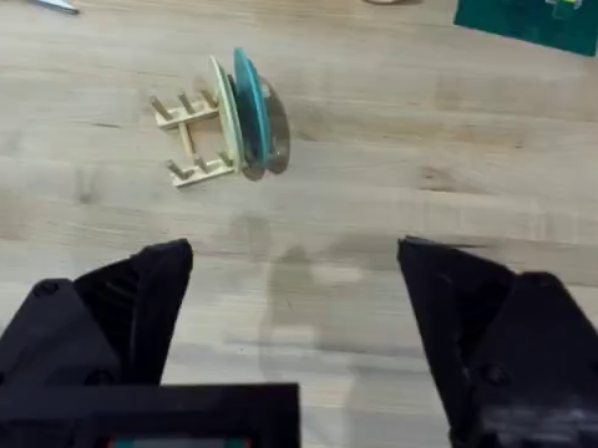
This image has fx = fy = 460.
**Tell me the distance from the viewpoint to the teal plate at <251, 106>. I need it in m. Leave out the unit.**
0.400

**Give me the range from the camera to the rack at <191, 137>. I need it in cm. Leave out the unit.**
50.3

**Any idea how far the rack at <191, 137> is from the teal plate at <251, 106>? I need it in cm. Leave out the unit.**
12.9

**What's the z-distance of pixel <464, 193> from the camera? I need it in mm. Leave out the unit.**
499

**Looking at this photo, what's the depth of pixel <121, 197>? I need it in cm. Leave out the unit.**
49.7

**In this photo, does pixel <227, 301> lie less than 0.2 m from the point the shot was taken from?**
nope

